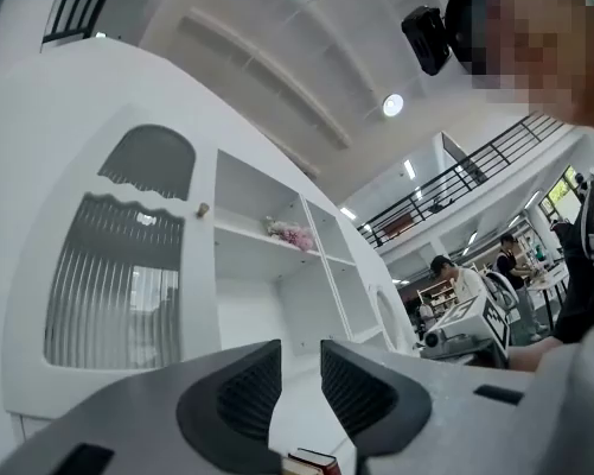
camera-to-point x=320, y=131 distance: 16ft
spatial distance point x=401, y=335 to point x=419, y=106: 19ft
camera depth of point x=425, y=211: 13ft
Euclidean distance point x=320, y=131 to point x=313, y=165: 4ft
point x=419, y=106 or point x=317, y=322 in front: Point x=317, y=322
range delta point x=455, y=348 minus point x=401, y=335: -4ft
